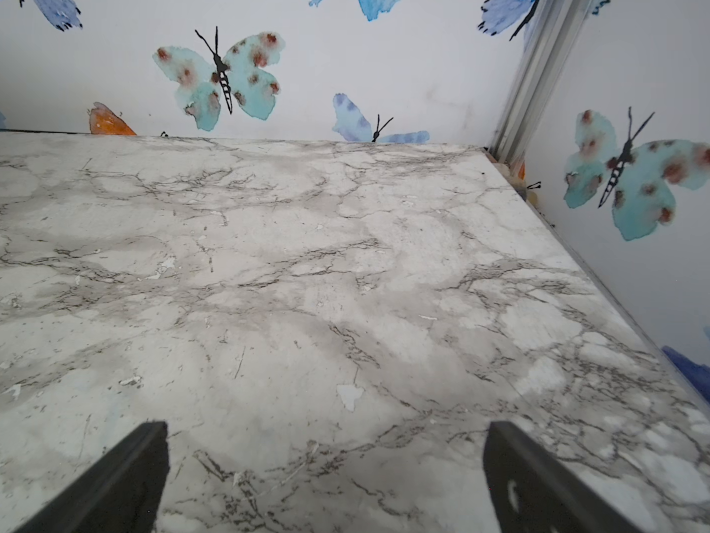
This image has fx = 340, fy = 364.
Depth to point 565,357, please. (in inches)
9.6
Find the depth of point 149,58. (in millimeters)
359
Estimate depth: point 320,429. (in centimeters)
18.5
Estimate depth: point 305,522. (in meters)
0.156
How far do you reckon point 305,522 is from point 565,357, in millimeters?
191
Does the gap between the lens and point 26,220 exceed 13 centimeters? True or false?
True
